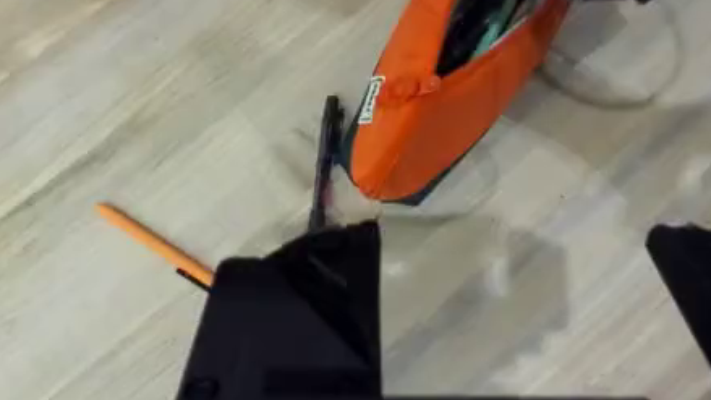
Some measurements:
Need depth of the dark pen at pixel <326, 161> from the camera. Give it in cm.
47.2 cm
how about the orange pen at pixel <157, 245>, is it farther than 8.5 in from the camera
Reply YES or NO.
YES
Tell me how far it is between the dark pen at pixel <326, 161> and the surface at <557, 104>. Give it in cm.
19.5 cm
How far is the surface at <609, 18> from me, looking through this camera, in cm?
48.2 cm
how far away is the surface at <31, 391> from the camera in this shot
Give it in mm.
467 mm
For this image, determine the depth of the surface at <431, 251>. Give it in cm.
46.8 cm
